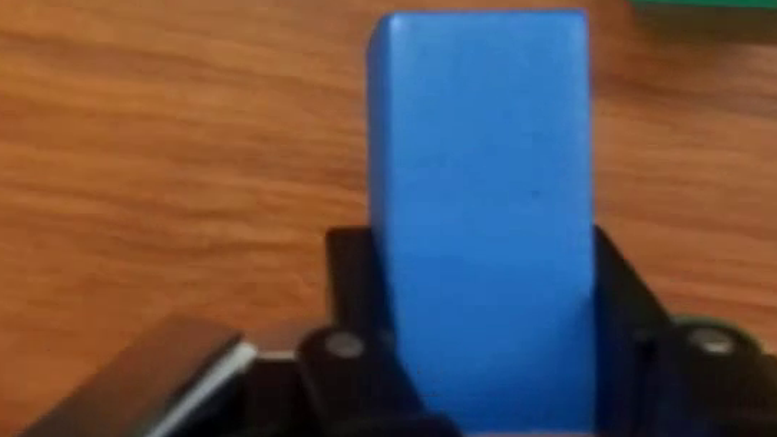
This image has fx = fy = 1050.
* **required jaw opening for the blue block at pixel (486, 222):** 0.03 m
